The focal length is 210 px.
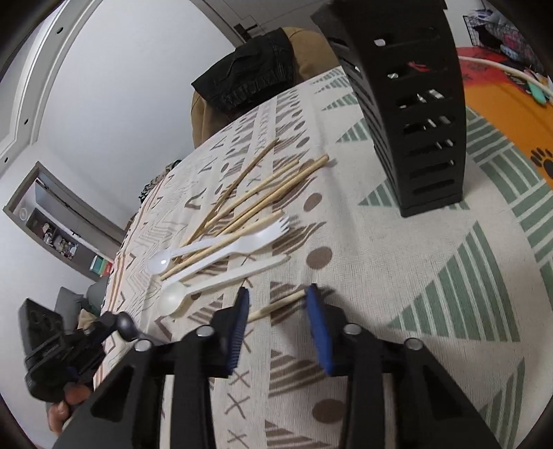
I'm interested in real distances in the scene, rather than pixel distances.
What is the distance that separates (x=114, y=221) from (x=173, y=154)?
60.15 inches

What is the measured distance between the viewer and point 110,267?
113.73 inches

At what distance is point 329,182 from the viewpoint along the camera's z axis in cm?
16.5

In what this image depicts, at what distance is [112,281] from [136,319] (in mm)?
233

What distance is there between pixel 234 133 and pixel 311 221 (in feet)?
1.032

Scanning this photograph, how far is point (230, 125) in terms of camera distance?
44.1 centimetres

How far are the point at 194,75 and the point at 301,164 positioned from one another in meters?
1.650

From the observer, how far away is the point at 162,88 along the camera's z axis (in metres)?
1.206

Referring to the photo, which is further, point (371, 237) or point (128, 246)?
point (128, 246)

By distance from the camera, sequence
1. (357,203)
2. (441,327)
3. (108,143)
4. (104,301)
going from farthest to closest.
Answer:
1. (108,143)
2. (104,301)
3. (357,203)
4. (441,327)

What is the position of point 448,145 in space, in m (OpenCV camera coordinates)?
(0.085, -0.045, 0.071)

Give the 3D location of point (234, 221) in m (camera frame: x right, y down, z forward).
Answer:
(-0.041, -0.015, 0.202)

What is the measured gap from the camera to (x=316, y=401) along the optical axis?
0.085 metres

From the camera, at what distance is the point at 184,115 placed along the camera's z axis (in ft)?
4.719

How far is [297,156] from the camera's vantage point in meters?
0.207

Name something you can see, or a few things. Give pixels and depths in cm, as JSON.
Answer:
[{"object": "black slotted holder", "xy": [408, 114], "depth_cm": 6.5}, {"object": "lone chopstick", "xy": [277, 306], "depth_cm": 13.4}]

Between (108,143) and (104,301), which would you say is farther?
(108,143)

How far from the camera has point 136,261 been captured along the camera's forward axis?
0.328 metres
